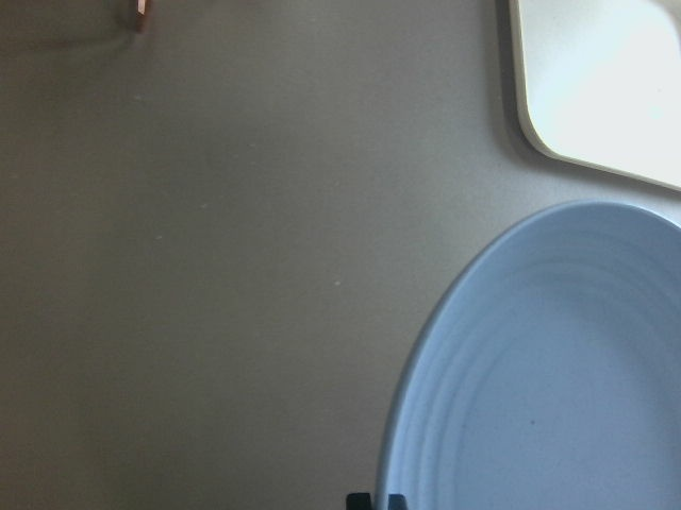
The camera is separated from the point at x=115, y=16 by 25 cm.
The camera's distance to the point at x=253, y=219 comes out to 26 cm.
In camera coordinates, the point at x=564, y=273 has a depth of 20 cm.
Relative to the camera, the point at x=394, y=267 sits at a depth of 31 cm.
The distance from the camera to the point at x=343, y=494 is 27 cm.
